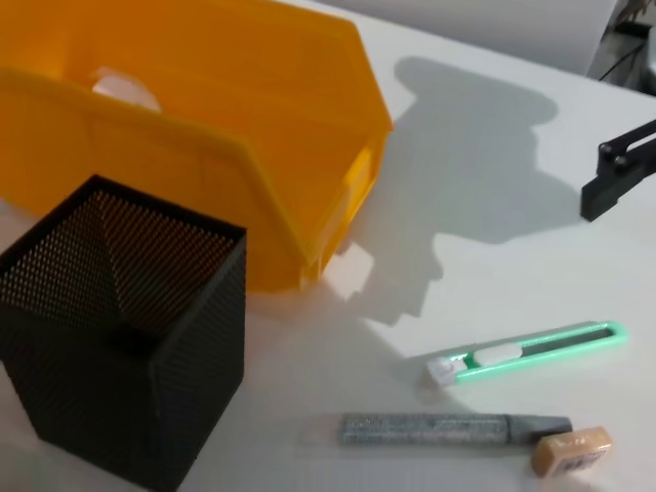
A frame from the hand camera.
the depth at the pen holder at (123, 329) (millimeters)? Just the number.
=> 322
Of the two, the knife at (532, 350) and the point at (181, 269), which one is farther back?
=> knife at (532, 350)
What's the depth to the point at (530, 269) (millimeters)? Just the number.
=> 397
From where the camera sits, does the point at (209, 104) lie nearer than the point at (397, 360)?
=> No
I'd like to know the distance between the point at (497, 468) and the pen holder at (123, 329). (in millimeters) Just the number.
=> 197
